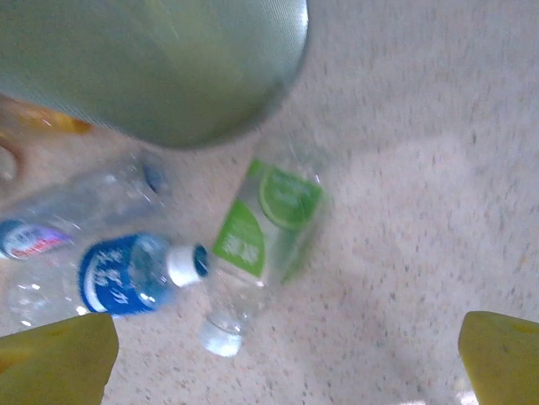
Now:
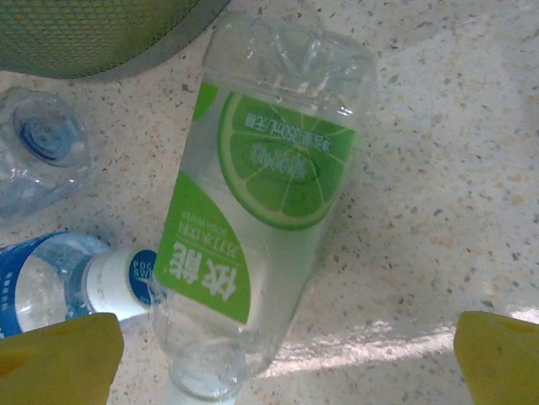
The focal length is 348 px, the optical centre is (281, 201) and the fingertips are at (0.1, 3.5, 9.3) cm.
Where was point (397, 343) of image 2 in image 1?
[341, 319]
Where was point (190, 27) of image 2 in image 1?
[244, 129]
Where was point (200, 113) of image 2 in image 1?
[250, 173]
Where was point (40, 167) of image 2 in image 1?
[150, 192]
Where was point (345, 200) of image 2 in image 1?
[318, 230]
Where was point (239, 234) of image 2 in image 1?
[263, 230]
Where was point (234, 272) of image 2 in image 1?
[258, 250]
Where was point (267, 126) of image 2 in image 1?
[282, 181]
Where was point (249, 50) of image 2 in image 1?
[277, 148]
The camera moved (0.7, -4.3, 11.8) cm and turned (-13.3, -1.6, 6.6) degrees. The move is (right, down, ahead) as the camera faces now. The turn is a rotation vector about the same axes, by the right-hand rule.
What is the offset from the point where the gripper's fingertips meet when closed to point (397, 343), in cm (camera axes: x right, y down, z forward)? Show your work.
Same point in image 1: (341, 319)
Lens distortion: small
Without the rotation = (341, 319) rotated by (13.3, 1.6, -6.6) degrees = (356, 227)
Parallax in y = 227 - 343 = -116 px
Pixels from centre = 227 - 201 = 26 px
Depth = (focal length * move down - pixels from centre * move ahead) / parallax = (348 * (-4.3) - 26 * 11.8) / (-116) = (-1496.4 - 306.8) / (-116) = -1803.2 / (-116) = 15.5 cm
Right of the camera = (x - centre x) * depth / focal length = (397 - 281) * 15.5 / 348 = 5.2 cm
Down from the camera = (y - centre y) * depth / focal length = (343 - 201) * 15.5 / 348 = 6.3 cm
Offset = (right, down, depth) - fingertips = (5.2, 6.3, 15.5) - (0.1, 3.5, 9.3) = (5.1, 2.8, 6.2) cm
Between the fingers? no
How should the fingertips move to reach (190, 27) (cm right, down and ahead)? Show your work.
Same point in image 1: (244, 129)
Lens distortion: small
Without the rotation = (244, 129) rotated by (13.3, 1.6, -6.6) degrees = (238, 44)
Parallax in x = 238 - 190 = 48 px
Pixels from centre = 238 - 281 = -43 px
Depth = (focal length * move right - pixels from centre * move ahead) / parallax = (348 * 0.7 - (-43) * 11.8) / 48 = (243.6 - (-507.4)) / 48 = 751 / 48 = 15.6 cm
Right of the camera = (x - centre x) * depth / focal length = (190 - 281) * 15.6 / 348 = -4.1 cm
Down from the camera = (y - centre y) * depth / focal length = (27 - 201) * 15.6 / 348 = -7.8 cm
Offset = (right, down, depth) - fingertips = (-4.1, -7.8, 15.6) - (0.1, 3.5, 9.3) = (-4.2, -11.3, 6.3) cm
Between the fingers? no
